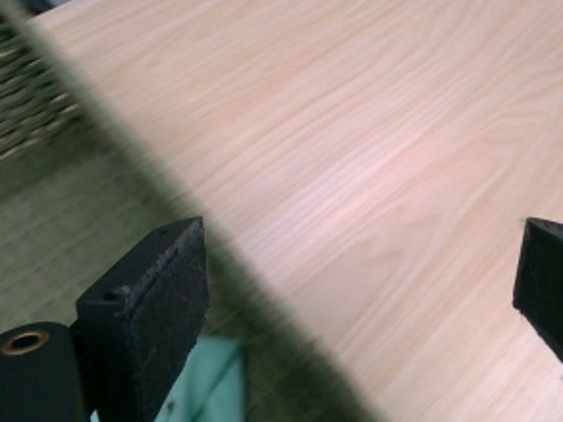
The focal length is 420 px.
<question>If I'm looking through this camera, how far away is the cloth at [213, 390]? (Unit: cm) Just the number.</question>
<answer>22.1</answer>
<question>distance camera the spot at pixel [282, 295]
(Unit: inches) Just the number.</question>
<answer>10.3</answer>
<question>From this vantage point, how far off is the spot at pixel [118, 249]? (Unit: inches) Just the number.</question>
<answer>10.8</answer>
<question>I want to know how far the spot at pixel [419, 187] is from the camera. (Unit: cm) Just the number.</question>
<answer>29.4</answer>
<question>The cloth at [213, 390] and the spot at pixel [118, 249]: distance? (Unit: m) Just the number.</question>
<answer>0.109</answer>
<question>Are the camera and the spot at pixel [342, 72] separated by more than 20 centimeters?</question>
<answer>Yep.</answer>
